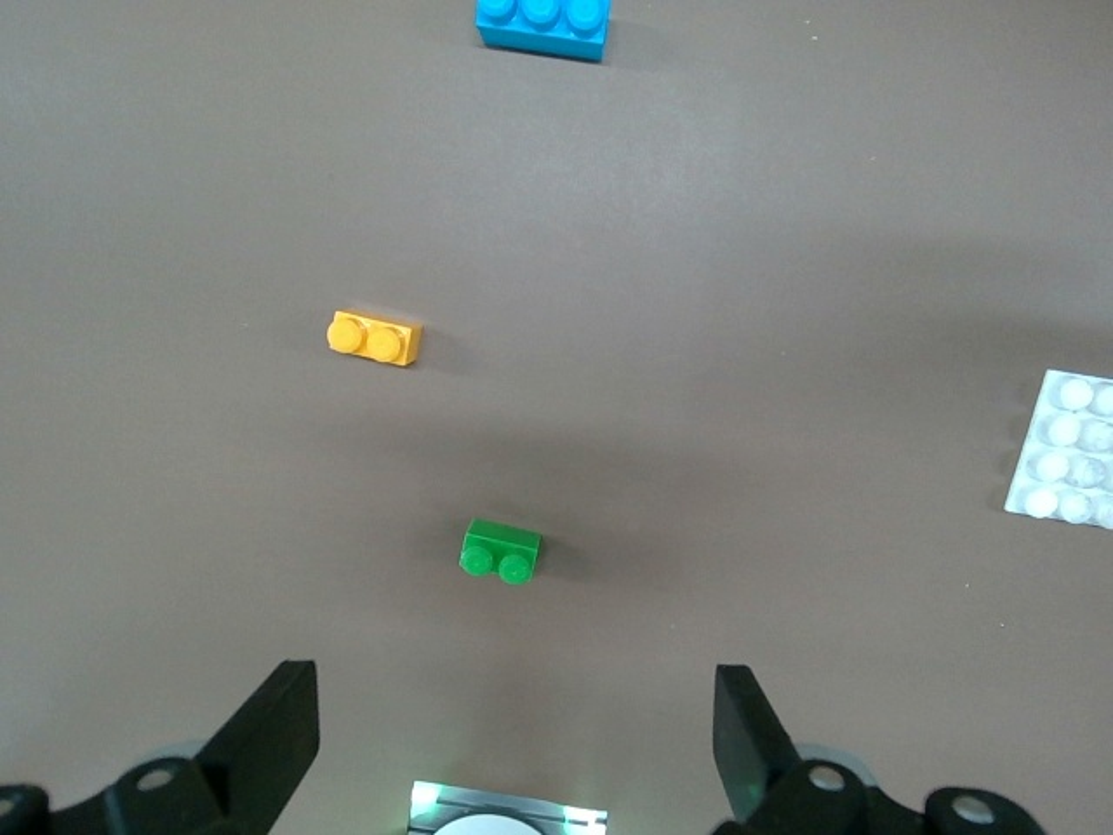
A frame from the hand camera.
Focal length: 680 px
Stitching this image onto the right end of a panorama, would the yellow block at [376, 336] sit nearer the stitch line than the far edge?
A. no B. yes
B. yes
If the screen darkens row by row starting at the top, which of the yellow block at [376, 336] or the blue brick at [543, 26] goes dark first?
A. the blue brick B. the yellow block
A. the blue brick
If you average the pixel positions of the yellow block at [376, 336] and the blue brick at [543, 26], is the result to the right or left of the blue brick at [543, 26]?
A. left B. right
A. left
